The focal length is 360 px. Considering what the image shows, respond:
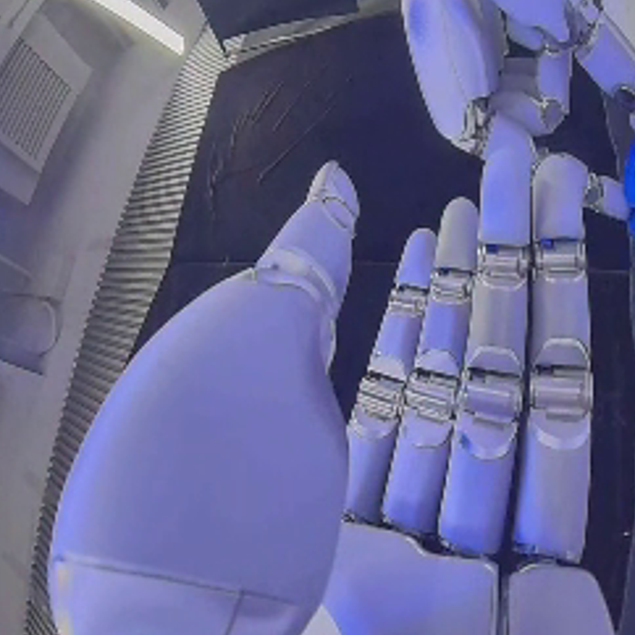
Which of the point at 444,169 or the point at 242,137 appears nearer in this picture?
the point at 444,169

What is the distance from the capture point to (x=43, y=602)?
1042mm

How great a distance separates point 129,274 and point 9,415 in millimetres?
914

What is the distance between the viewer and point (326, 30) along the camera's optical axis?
118.1 cm

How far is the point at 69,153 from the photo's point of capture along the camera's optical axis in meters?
1.711

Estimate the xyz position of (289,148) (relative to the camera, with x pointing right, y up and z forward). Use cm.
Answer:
(-8.6, 42.5, 106.8)

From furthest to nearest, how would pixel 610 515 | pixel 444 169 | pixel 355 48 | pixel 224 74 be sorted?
pixel 224 74 > pixel 355 48 > pixel 444 169 > pixel 610 515

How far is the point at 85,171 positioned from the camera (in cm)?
173.3

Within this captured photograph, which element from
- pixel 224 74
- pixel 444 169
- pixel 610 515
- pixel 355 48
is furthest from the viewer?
pixel 224 74

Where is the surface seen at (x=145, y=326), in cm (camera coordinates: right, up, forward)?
(-60.8, -2.6, 117.8)

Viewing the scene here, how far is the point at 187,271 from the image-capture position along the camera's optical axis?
1.145 metres

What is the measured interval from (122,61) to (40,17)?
607 millimetres

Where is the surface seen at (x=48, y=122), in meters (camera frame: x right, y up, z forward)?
(-1.589, 0.928, 1.640)

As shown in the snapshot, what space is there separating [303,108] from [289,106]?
0.065m

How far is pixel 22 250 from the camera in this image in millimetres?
1522

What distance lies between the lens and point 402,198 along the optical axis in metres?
0.843

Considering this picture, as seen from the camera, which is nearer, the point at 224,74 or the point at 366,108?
the point at 366,108

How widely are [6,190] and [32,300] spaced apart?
1.793 feet

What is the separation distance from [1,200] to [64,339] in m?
0.771

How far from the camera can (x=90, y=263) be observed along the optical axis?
1544 mm

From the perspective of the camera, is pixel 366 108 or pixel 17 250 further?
pixel 17 250

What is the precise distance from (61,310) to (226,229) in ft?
3.656

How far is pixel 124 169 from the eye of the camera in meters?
1.693
